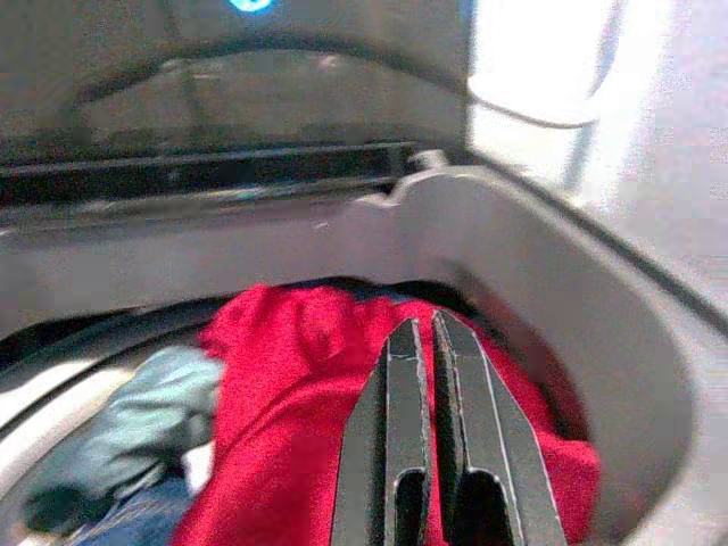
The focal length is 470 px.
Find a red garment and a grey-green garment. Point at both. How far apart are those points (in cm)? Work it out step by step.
Red garment: at (299, 349), depth ≈ 24.8 cm
Grey-green garment: at (157, 415), depth ≈ 22.1 cm
Offset in the image plane ≈ 6.9 cm
Depth offset = 24.8 − 22.1 = 2.7 cm
Straight-line distance = √(offset in the image plane² + depth offset²) = √(6.9² + 2.7²) = 7.4 cm
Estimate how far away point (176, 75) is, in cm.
30.1
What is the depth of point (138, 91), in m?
0.299
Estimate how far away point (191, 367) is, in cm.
25.1
